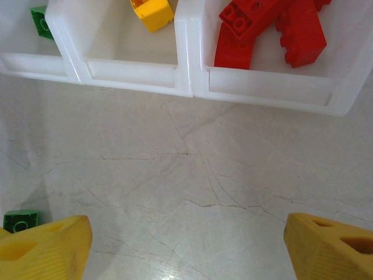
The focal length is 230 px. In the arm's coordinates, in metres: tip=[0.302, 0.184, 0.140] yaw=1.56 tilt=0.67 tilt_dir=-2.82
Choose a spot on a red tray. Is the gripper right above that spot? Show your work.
Red tray: at (268, 93)
Going straight down, the gripper lands at: (221, 200)
Gap right in the picture ≈ 0.044 m
Gap up in the picture ≈ 0.084 m
Picture right, in the arm's axes = (cos(yaw), sin(yaw)) = (cos(1.56), sin(1.56)) = (0.011, 1.000)
Picture up, in the arm's axes = (-sin(yaw), cos(yaw)) = (-1.000, 0.011)
Move = gap right × picture right + gap up × picture up = 0.044 × (0.011, 1.000) + 0.084 × (-1.000, 0.011) = (-0.084, 0.045) m
New position = tip + move = (0.302, 0.184) + (-0.084, 0.045) = (0.218, 0.229) m
Distance to move = √((-0.084)² + 0.045²) = 0.095 m
Lined up (within 0.02 m)? 0.095 ≥ 0.02, so no
